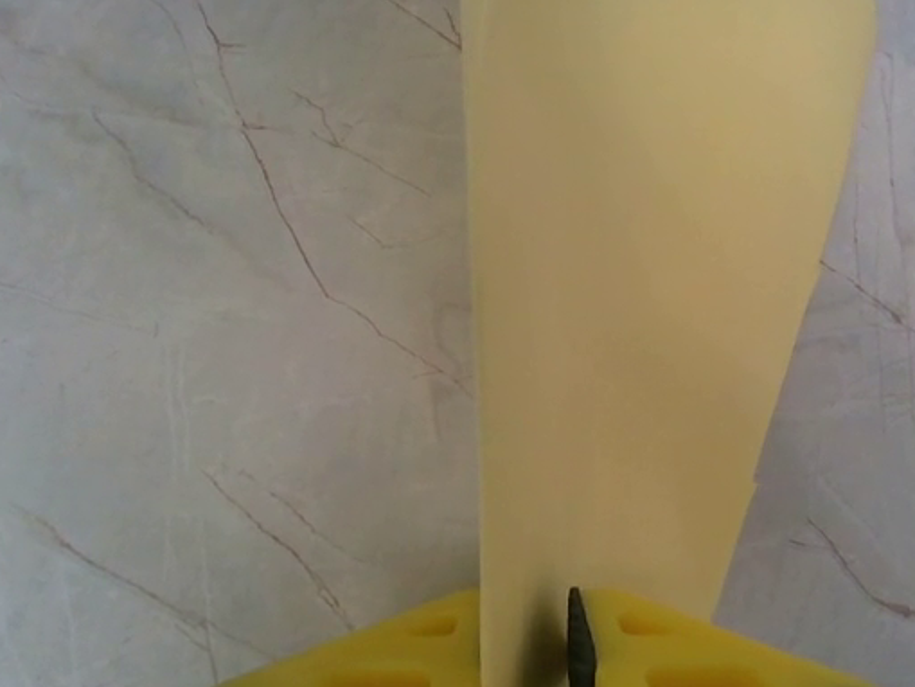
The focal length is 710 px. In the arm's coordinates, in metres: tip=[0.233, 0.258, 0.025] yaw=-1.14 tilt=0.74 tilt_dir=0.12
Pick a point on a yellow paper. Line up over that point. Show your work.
Yellow paper: pixel (667, 76)
Spot straight below the gripper: (540, 625)
Error right in the image ≈ 0.028 m
Error up in the image ≈ 0.092 m
Image right, in the arm's axes = (cos(yaw), sin(yaw)) = (cos(-1.14), sin(-1.14)) = (0.418, -0.909)
Image up, in the arm's axes = (-sin(yaw), cos(yaw)) = (0.909, 0.418)
Move = error right · image right + error up · image up = 0.028 · (0.418, -0.909) + 0.092 · (0.909, 0.418) = (0.095, 0.013) m
New position = tip + move = (0.233, 0.258) + (0.095, 0.013) = (0.328, 0.271) m
Distance to move = √(0.095² + 0.013²) = 0.096 m
Already lined up (within 0.02 m)? 0.096 ≥ 0.02, so no
